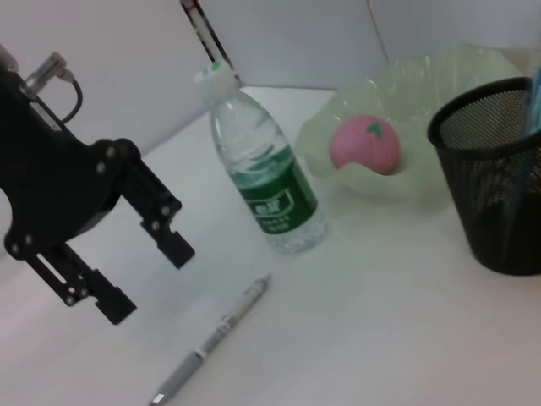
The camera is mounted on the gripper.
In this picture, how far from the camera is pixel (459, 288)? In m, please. 0.364 m.
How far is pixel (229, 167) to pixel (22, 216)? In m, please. 0.171 m.
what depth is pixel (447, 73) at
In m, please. 0.530 m.
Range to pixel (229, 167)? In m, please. 0.440 m.
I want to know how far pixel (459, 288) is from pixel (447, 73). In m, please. 0.260 m.
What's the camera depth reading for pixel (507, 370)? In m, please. 0.301 m.
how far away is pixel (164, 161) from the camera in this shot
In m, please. 0.843 m.
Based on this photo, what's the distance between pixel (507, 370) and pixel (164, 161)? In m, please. 0.651 m.
